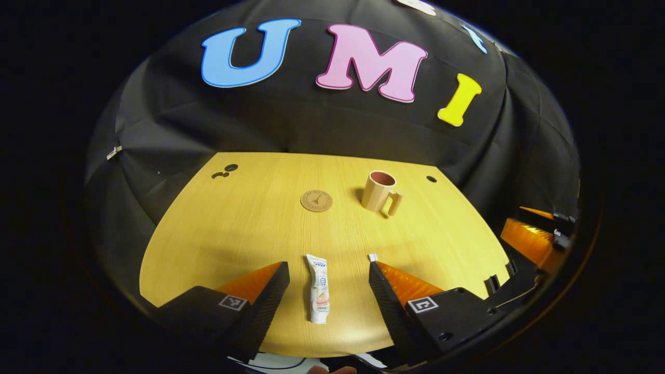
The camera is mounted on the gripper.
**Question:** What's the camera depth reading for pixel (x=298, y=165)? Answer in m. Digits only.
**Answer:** 0.610

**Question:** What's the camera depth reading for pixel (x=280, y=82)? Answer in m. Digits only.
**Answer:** 0.391

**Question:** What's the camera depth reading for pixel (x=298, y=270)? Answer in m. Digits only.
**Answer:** 0.290

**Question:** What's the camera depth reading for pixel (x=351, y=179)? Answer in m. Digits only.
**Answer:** 0.584

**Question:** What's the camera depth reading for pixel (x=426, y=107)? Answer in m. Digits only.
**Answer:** 0.487

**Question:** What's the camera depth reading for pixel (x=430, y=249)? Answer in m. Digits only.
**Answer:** 0.369

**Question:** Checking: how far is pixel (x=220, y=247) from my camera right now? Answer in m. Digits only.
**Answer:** 0.287

